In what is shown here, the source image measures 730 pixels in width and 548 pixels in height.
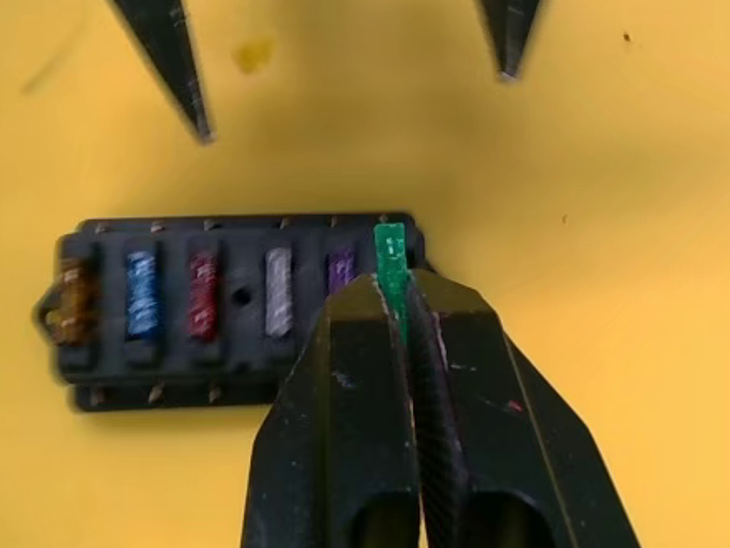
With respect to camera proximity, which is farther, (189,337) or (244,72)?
(244,72)

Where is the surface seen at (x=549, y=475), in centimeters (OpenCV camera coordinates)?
(1.8, 1.9, 6.4)

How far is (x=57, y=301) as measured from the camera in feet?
0.480

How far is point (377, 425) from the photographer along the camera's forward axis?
0.064 metres

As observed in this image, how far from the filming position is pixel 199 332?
5.77 inches

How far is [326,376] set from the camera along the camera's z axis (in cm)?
7.0

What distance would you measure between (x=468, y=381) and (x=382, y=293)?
20 mm

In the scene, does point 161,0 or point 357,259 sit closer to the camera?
point 161,0

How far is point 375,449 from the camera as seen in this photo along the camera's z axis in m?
0.062

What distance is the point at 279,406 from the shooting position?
7.0 centimetres

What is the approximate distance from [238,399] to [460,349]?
103mm

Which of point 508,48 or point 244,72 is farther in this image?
point 244,72

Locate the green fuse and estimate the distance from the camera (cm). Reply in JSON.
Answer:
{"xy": [390, 263], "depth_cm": 9.9}

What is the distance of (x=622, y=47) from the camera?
0.195m

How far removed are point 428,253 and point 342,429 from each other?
12.6cm

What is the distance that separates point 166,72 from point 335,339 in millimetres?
84

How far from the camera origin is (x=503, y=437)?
0.214 ft

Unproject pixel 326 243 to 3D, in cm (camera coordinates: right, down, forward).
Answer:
(-1.0, -0.8, 15.7)
